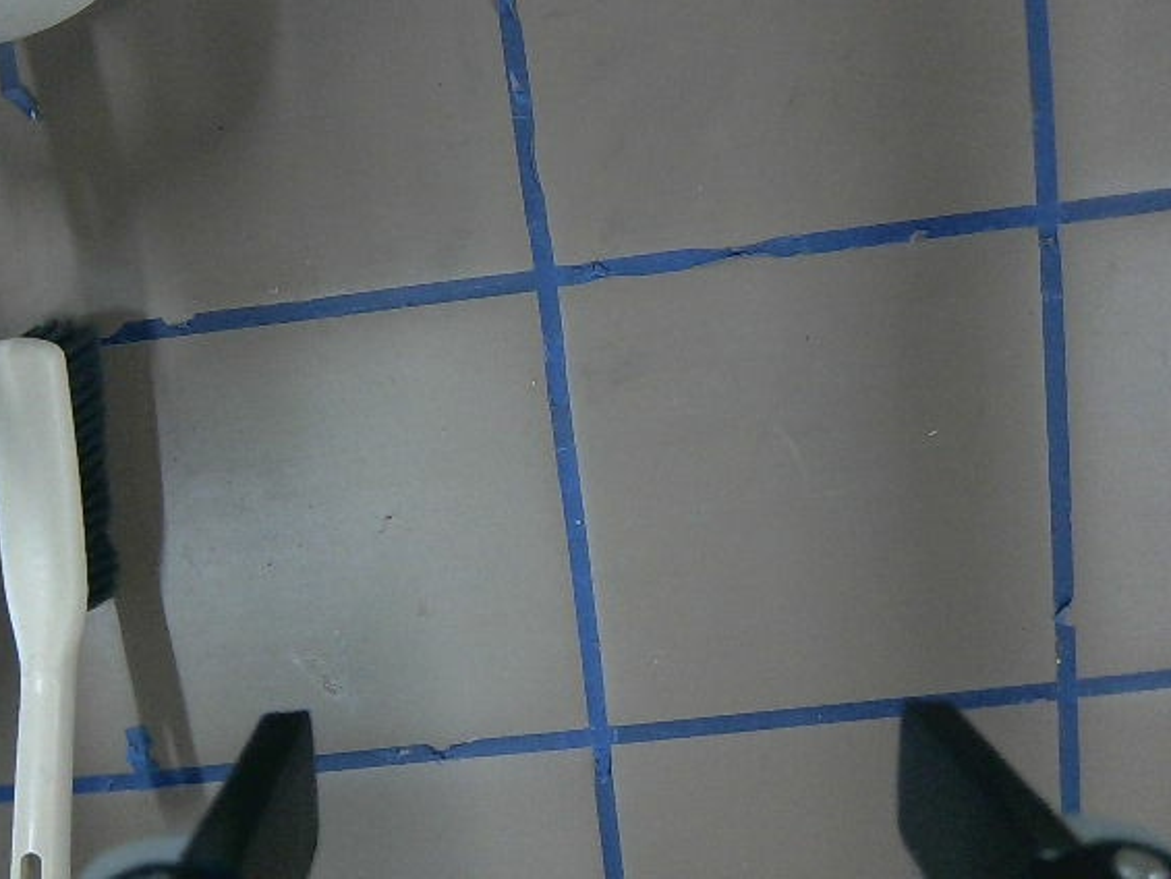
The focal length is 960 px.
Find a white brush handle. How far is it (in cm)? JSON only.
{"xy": [23, 372], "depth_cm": 42.7}
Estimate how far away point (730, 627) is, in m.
0.488
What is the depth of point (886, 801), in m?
0.499
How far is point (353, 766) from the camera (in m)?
0.510
